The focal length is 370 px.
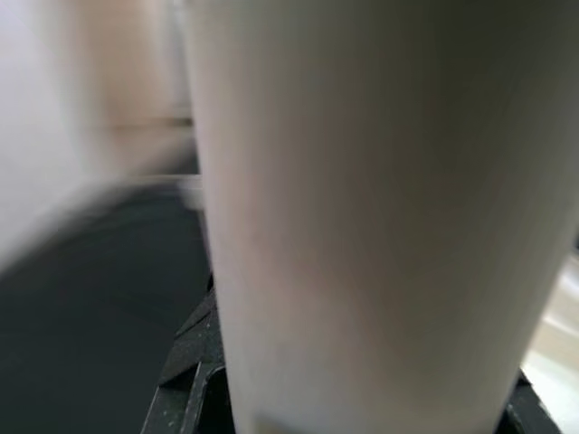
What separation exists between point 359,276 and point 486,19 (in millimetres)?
32

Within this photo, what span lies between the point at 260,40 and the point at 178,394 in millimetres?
54

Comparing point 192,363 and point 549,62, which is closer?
point 549,62

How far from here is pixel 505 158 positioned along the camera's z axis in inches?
1.69

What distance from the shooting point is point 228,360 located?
61mm

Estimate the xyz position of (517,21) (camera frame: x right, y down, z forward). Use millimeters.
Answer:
(24, -20, 39)

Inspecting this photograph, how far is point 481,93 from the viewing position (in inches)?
1.61

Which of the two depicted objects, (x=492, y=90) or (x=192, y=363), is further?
(x=192, y=363)

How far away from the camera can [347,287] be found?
5.0cm

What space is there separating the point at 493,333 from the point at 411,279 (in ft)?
0.06

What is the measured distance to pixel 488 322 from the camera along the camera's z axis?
0.173 ft

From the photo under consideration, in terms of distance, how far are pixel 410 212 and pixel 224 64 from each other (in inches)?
1.12

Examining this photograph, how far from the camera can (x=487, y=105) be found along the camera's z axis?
0.135 ft

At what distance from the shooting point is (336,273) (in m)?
0.05

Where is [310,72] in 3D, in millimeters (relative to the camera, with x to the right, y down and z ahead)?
(2, -15, 41)

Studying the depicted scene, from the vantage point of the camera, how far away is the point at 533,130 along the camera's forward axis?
0.04m

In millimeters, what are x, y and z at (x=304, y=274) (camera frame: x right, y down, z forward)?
(2, 9, 51)

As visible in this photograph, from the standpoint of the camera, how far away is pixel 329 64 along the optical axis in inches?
1.59
